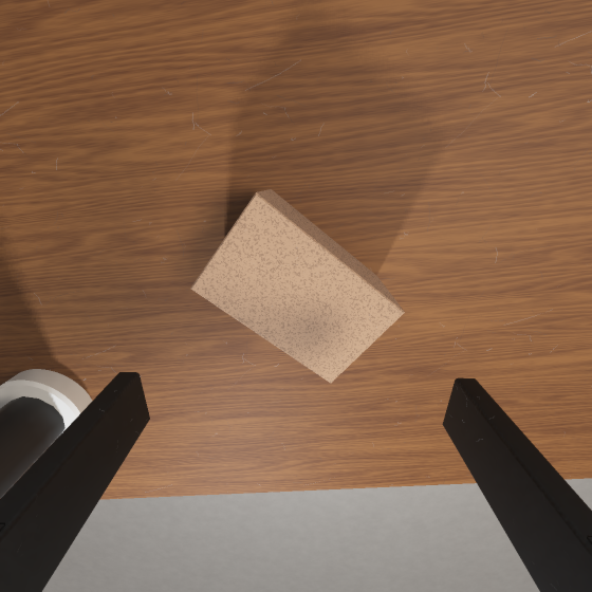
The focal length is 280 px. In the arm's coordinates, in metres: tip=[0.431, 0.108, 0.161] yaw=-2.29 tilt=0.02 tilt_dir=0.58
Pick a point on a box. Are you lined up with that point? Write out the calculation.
Box: pixel (297, 288)
Spot straight below the gripper: (299, 312)
Offset right in the image ≈ -0.002 m
Offset up in the image ≈ 0.016 m
Image right, in the arm's axes = (cos(yaw), sin(yaw)) = (cos(-2.29), sin(-2.29)) = (-0.659, -0.752)
Image up, in the arm's axes = (-sin(yaw), cos(yaw)) = (0.752, -0.659)
Move = offset right * image right + offset up * image up = -0.002 * (-0.659, -0.752) + 0.016 * (0.752, -0.659) = (0.013, -0.009) m
Target = tip + move = (0.431, 0.108) + (0.013, -0.009) = (0.444, 0.099) m
Distance to move = sqrt(0.013^2 + (-0.009)^2) = 0.016 m
Lined up (within 0.02 m)? 0.016 < 0.02, so yes
